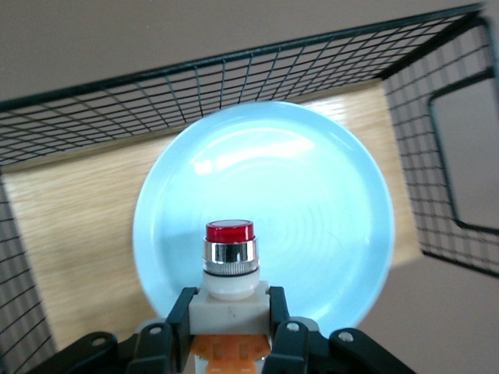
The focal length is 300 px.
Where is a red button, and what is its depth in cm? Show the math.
Pixel: (226, 231)
Endpoints: (206, 231), (253, 231)
Size in the image = 253 - 206 = 47 px
True size ≈ 2.4 cm
Depth = focal length * true size / size in the image = 300 * 2.4 / 47 = 15.3 cm
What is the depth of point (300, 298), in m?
0.240
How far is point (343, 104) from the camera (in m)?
0.267
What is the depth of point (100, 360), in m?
0.102
